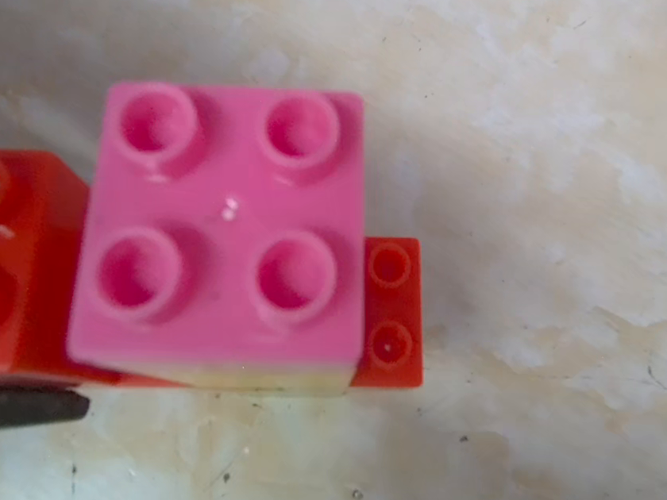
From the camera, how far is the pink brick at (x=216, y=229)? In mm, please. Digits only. 66
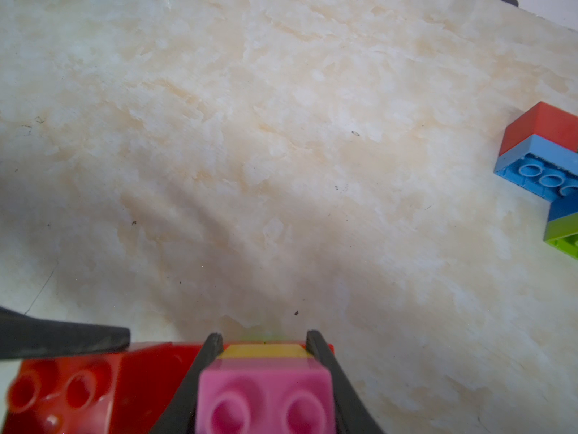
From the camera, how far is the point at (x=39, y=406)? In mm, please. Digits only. 63
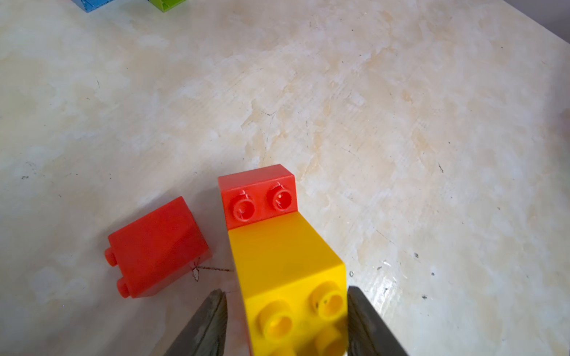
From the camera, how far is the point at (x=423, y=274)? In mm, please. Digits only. 182
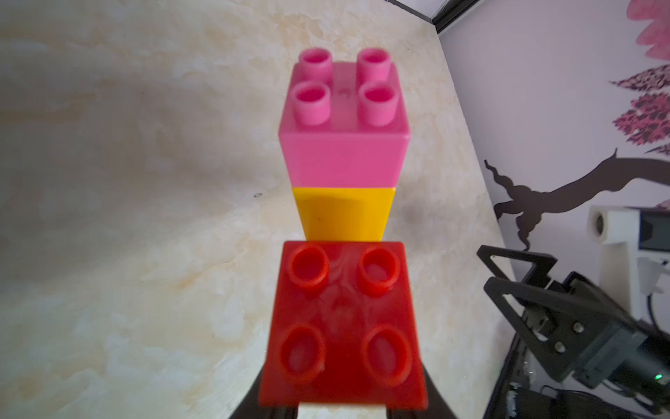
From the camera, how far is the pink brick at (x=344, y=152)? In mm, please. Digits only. 61
